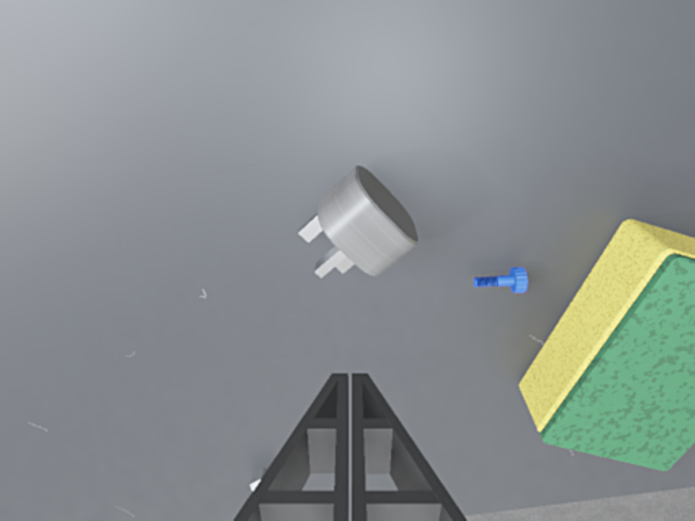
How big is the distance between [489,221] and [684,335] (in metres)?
0.092

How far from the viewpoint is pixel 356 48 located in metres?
0.177

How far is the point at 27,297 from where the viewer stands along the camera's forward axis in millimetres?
236

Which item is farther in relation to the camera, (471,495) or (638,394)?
(471,495)

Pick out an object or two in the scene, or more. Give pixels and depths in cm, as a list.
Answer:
- sponge (623,354): 19.5 cm
- bolt (512,280): 21.6 cm
- plug (361,225): 17.1 cm

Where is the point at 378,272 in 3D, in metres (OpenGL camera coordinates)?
(0.012, -0.005, -0.183)

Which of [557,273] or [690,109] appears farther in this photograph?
[557,273]

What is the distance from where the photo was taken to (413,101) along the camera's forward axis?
18.6cm

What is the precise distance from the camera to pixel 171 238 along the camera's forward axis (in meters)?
0.218

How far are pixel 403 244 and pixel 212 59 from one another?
10.5cm

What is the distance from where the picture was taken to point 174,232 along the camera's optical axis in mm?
216

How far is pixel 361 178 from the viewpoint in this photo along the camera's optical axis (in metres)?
0.178

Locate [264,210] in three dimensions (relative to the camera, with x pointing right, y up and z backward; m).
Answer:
(-0.038, 0.023, -0.210)

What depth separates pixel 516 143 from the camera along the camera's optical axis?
7.60 inches

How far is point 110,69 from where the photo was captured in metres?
0.183

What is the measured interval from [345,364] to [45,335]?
163 millimetres

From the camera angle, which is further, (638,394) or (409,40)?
(638,394)

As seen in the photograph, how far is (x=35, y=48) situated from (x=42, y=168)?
0.165 feet
